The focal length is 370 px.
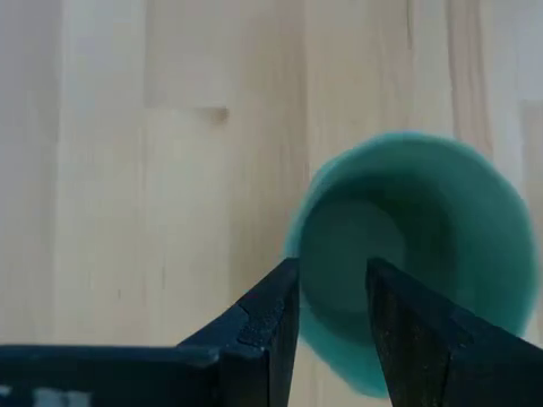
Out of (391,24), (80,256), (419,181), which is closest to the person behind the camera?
(419,181)

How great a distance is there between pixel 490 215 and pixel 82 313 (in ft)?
0.67

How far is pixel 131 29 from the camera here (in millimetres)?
220

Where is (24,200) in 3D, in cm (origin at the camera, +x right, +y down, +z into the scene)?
(-13.3, -0.1, 20.7)

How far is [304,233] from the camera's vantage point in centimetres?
21.0

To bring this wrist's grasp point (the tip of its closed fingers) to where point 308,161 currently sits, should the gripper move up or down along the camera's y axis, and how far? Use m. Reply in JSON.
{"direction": "up", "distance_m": 0.045}

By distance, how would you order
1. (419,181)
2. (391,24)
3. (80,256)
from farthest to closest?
(391,24), (80,256), (419,181)

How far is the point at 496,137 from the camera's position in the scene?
228mm

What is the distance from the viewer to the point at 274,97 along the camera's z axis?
0.22m

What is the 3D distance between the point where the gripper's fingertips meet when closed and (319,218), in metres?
0.10

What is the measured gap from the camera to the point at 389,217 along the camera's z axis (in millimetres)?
211

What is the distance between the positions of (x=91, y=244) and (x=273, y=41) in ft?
0.52

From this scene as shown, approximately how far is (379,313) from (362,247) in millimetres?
123

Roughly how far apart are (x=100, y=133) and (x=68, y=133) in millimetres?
17

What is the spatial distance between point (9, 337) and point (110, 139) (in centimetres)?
11.6

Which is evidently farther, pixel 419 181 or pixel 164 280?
pixel 164 280

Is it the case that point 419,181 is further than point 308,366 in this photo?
No

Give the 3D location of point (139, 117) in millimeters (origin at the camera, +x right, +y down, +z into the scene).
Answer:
(-75, -49, 215)

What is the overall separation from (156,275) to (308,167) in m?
0.10

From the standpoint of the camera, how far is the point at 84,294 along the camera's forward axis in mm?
203

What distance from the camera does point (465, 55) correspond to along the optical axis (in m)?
0.23

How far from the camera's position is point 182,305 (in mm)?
205

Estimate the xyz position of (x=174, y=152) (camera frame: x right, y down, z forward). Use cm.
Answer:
(-5.5, -2.9, 21.4)

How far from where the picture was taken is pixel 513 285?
0.13 meters

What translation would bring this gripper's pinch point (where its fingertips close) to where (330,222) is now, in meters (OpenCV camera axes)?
(0.017, -0.009, 0.102)

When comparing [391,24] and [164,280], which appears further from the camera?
[391,24]

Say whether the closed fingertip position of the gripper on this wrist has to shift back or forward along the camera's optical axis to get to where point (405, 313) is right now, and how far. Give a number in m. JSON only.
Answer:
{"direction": "back", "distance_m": 0.035}
